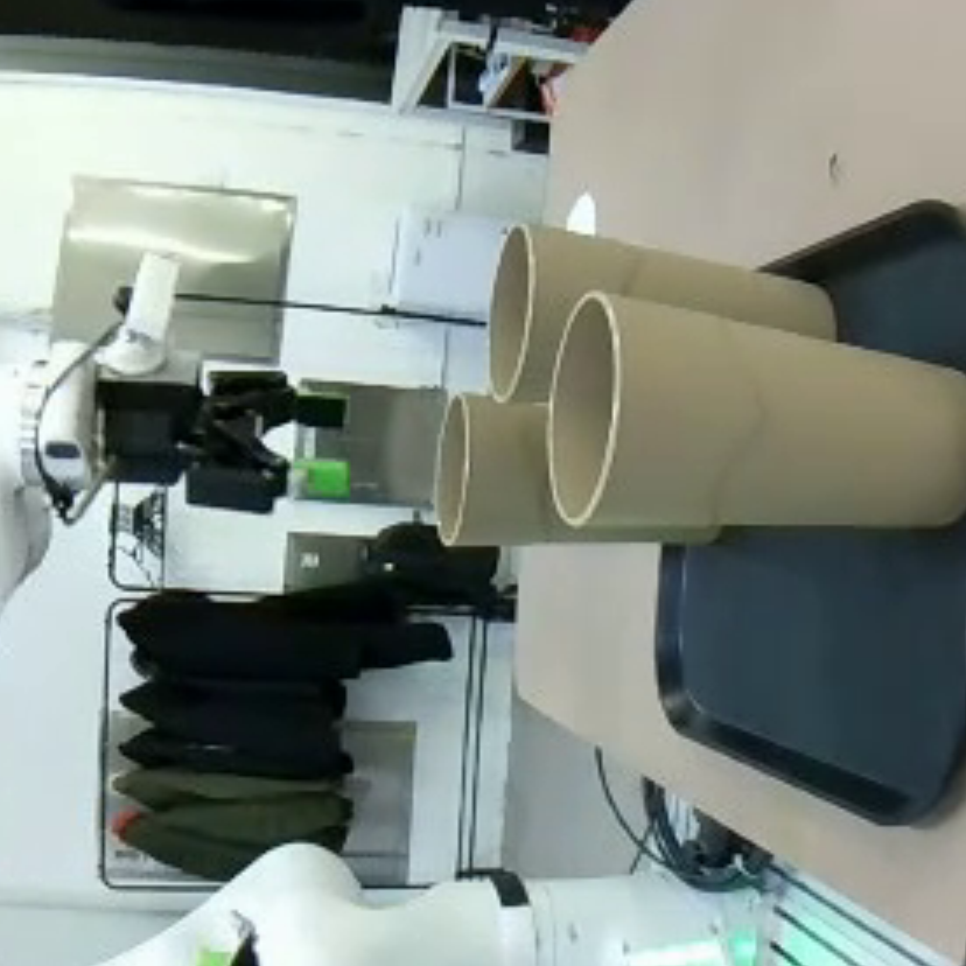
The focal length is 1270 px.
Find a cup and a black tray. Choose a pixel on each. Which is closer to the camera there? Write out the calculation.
Cup: at (694, 418), depth ≈ 43.2 cm
Black tray: at (820, 652), depth ≈ 61.0 cm
Compare the depths: 43.2 < 61.0
Closer: cup
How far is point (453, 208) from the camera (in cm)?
426.4
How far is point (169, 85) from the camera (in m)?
4.040
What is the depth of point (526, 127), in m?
4.285
